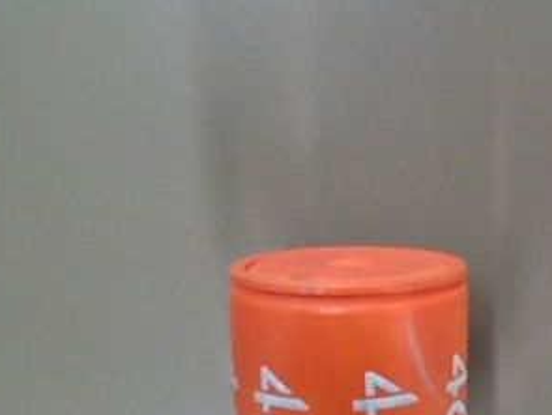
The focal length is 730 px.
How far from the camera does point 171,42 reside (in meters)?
0.197

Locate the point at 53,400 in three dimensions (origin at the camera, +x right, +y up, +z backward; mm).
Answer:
(-60, -53, -211)

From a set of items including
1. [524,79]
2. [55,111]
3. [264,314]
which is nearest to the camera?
[264,314]

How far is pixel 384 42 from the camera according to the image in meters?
0.188

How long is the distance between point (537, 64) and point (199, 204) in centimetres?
9.7

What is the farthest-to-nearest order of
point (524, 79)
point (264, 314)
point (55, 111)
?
point (55, 111) → point (524, 79) → point (264, 314)

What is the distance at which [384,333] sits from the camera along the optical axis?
11.7 cm

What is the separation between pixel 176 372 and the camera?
0.671 ft

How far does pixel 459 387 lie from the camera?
0.127 m

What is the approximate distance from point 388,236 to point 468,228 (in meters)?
0.022

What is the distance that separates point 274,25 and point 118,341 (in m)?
0.095

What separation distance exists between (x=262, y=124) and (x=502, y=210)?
0.067 m

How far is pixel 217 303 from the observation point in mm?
201

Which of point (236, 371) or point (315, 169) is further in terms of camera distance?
point (315, 169)

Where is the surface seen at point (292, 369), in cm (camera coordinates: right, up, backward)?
(0.3, -2.7, -12.2)

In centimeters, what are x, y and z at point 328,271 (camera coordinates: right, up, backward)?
(1.0, -1.2, -13.3)

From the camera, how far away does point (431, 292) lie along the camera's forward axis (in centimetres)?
12.3

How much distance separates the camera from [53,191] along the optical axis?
0.674ft

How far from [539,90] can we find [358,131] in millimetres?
49

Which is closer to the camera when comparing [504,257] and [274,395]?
[274,395]

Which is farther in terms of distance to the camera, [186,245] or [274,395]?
[186,245]

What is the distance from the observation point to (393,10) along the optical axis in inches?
7.34

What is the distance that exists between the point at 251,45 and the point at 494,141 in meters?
0.068
